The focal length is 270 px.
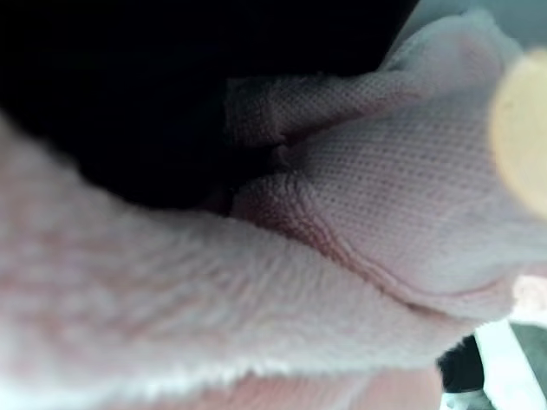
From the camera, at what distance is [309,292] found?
0.079 meters

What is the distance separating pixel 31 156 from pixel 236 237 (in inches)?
2.21

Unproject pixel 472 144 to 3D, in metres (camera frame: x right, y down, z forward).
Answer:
(0.064, -0.019, 0.093)

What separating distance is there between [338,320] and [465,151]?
7.0 centimetres

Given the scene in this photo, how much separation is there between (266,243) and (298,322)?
21 mm

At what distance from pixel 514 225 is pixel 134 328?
0.118 meters

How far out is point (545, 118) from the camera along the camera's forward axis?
0.257ft

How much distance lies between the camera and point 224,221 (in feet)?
0.197

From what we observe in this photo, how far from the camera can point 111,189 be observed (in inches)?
2.52

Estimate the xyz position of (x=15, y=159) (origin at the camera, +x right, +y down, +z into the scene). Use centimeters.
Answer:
(-6.3, -1.1, 6.5)

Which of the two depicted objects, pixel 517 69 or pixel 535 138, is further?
pixel 535 138

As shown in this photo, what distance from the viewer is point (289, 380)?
0.062 metres

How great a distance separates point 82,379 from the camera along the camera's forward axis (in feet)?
0.113

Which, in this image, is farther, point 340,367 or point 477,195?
point 477,195

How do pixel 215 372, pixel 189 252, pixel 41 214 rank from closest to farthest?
pixel 41 214 → pixel 215 372 → pixel 189 252

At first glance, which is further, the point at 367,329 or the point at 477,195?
the point at 477,195

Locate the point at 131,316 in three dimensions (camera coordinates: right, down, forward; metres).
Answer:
(-0.034, 0.027, 0.063)

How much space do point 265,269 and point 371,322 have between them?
0.031 meters

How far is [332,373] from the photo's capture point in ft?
0.203

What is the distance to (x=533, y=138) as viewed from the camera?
0.090 meters

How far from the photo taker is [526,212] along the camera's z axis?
9.2 centimetres

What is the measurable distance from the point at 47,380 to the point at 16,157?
0.059 metres

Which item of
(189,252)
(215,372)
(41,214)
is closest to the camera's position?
(41,214)
